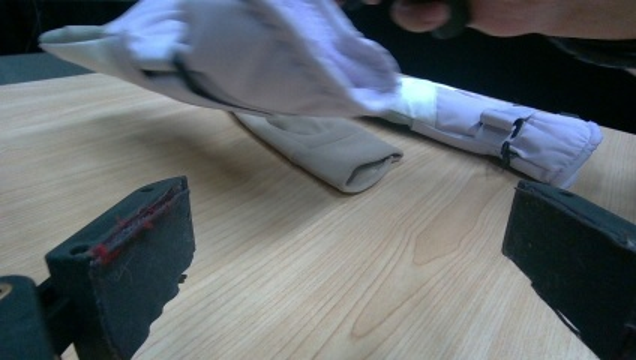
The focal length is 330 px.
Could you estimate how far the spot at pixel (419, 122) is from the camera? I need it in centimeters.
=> 31.3
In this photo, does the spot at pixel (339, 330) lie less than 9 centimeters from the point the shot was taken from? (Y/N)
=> N
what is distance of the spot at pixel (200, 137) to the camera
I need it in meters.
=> 0.294
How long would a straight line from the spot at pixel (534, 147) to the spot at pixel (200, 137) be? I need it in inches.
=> 11.1
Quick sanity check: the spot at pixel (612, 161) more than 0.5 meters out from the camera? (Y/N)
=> N
